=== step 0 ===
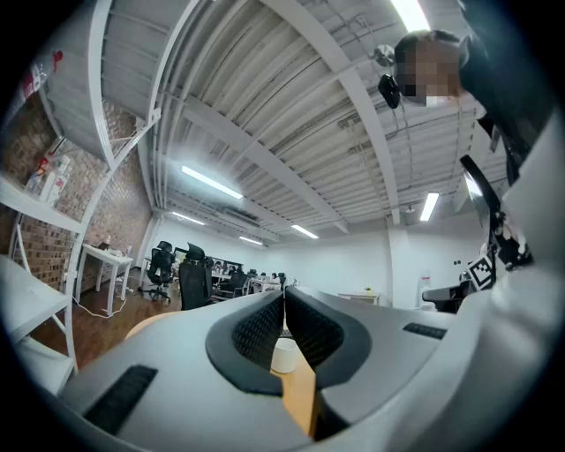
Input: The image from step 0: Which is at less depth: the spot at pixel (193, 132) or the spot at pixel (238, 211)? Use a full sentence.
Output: When the spot at pixel (193, 132) and the spot at pixel (238, 211) are compared by distance to the camera, the closer is the spot at pixel (193, 132).
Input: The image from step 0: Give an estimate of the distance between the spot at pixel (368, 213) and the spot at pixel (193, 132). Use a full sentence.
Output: The spot at pixel (193, 132) lies at a distance from the spot at pixel (368, 213) of about 4.07 metres.
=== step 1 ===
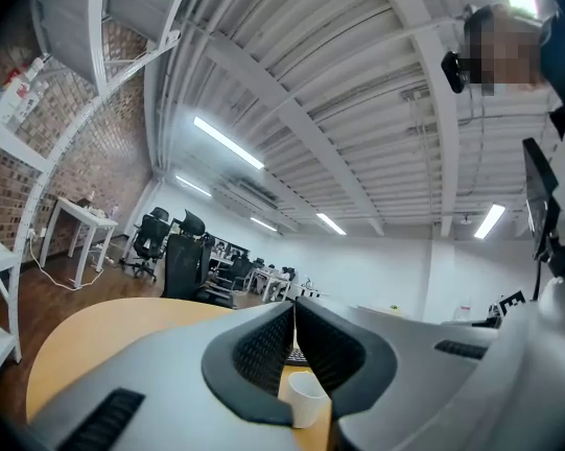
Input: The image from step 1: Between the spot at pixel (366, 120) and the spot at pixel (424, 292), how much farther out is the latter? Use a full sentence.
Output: The spot at pixel (424, 292) is farther from the camera than the spot at pixel (366, 120) by 0.97 metres.
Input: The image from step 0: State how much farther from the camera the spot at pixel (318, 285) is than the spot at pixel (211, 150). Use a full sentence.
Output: Subtracting the depth of the spot at pixel (211, 150) from that of the spot at pixel (318, 285) gives 2.09 metres.
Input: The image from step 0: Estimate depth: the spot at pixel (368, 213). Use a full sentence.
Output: Along the camera's viewing axis, the spot at pixel (368, 213) is 3.05 metres out.
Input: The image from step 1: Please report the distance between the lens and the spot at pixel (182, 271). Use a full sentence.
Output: Looking through the camera, the spot at pixel (182, 271) is about 1.09 metres away.
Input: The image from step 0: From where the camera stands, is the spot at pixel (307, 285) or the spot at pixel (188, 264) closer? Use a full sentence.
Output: Of the two, the spot at pixel (307, 285) and the spot at pixel (188, 264), the one nearest the camera is the spot at pixel (188, 264).
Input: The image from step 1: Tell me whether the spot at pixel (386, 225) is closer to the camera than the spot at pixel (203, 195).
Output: Yes
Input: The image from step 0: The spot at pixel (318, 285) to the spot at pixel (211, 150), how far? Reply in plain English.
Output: Straight-line distance, the spot at pixel (318, 285) to the spot at pixel (211, 150): 4.64 metres.
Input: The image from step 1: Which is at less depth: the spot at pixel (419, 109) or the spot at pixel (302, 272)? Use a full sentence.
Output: In the comparison between the spot at pixel (419, 109) and the spot at pixel (302, 272), the closer to the camera is the spot at pixel (419, 109).
